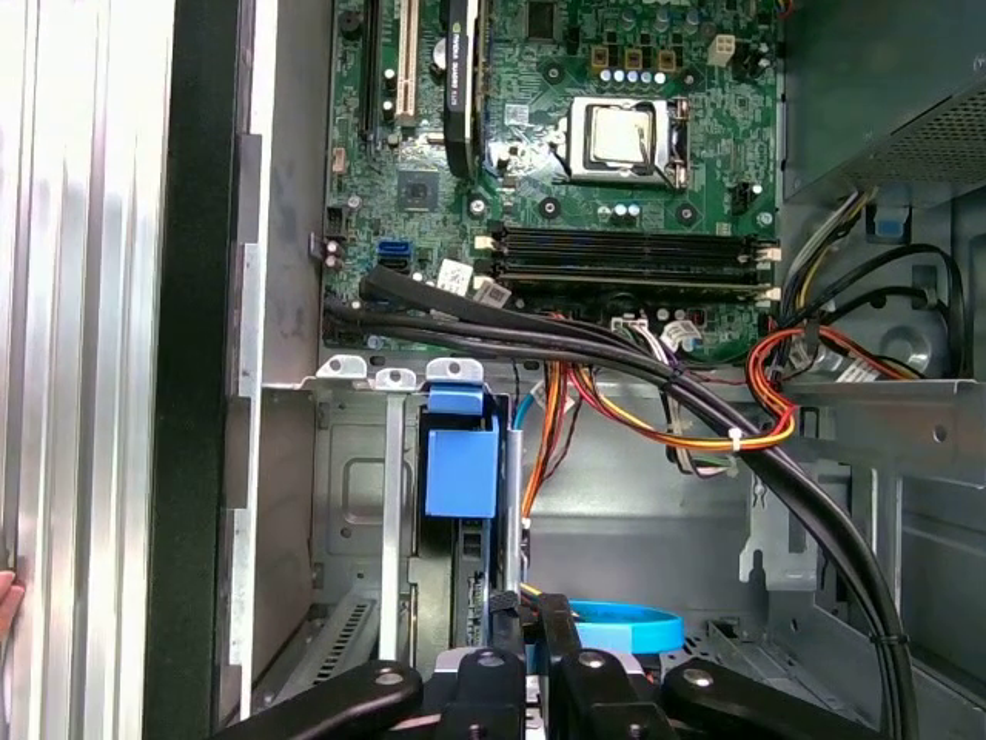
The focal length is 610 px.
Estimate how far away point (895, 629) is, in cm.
20.9
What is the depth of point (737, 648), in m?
0.303
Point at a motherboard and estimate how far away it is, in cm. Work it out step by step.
Position in the image: (566, 158)
Edge pixels: (328, 181), (774, 181)
Span in pixels = 774 - 328 = 446 px
Physical span: about 24.5 cm
Depth = focal length * physical span / span in pixels = 610 * 24.5 / 446 = 33.5 cm
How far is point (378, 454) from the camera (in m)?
0.337
